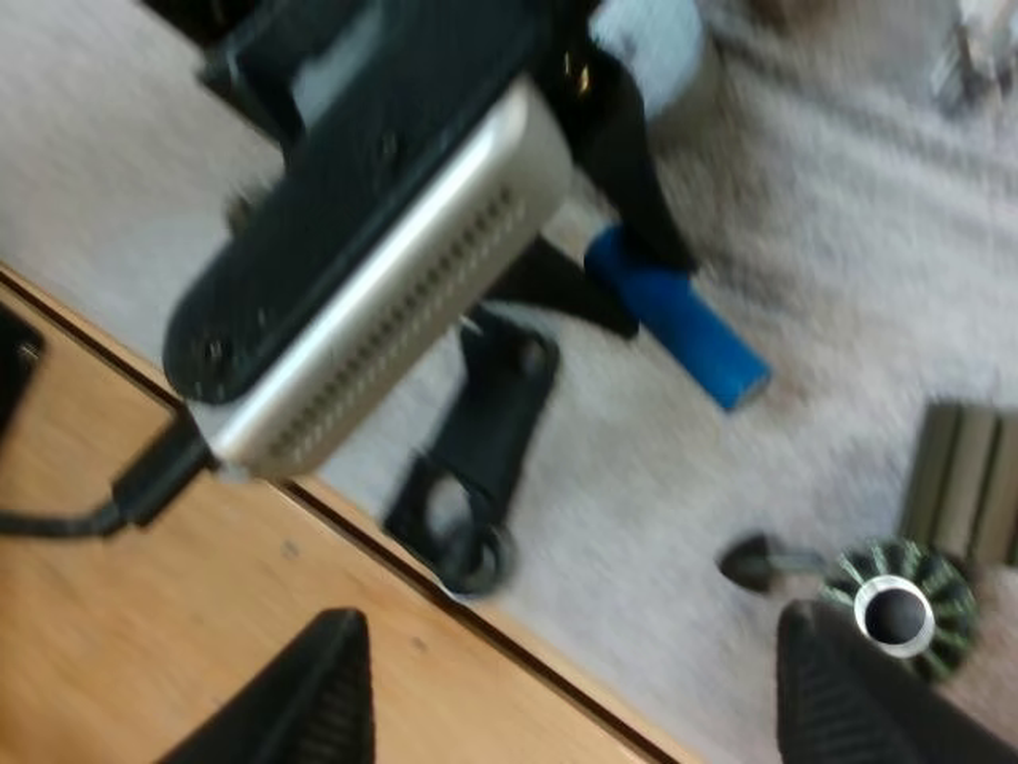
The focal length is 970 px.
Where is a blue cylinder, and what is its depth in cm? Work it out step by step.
Location: (659, 295)
Endpoints: (601, 236), (755, 392)
Size in the image = √((755 − 601)² + (392 − 236)²) = 219 px
Real size ≈ 6.5 cm
Distance from the camera = focal length × real size ÷ size in the image = 970 × 6.5 ÷ 219 = 28.8 cm
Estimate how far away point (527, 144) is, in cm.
15.7
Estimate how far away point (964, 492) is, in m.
0.26
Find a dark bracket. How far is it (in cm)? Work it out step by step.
Location: (479, 449)
Endpoints: (436, 572), (533, 330)
Size in the image = √((533 − 436)² + (572 − 330)²) = 261 px
Real size ≈ 9.3 cm
Distance from the camera = focal length × real size ÷ size in the image = 970 × 9.3 ÷ 261 = 34.6 cm
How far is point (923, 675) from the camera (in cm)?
25.5
